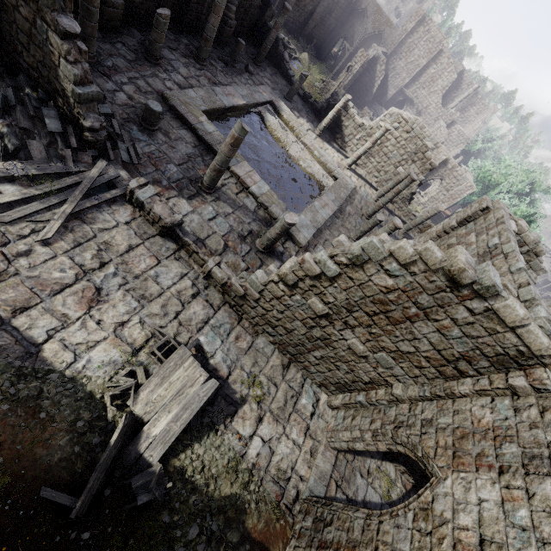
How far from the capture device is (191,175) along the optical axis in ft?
38.1

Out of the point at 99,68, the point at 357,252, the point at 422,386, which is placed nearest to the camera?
the point at 357,252

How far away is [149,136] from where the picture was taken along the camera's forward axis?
36.9 feet

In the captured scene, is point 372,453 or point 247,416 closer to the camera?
point 247,416

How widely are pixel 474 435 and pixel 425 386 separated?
1.64 m

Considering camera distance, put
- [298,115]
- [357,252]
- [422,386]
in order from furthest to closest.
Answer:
[298,115] → [422,386] → [357,252]

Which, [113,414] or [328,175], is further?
[328,175]

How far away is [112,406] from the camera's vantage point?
21.2 feet

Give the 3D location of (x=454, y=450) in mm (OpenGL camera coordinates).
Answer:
(3977, -3900, -6133)

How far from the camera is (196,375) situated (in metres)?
7.24

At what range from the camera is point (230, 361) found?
900 centimetres

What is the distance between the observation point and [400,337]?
23.9 feet

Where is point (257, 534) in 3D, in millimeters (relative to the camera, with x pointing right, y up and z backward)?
(-459, -6724, -7160)

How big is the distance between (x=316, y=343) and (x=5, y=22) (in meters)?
12.9

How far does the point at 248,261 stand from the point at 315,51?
161ft

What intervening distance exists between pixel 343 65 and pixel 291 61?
62.2 ft

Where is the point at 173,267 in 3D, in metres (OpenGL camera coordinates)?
(-3.44, 0.28, -9.30)

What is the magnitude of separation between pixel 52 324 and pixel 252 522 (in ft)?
23.6

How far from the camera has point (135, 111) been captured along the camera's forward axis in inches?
451

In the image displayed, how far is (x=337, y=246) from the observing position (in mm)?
7191

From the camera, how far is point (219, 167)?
10641 millimetres

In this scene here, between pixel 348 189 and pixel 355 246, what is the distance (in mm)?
13910
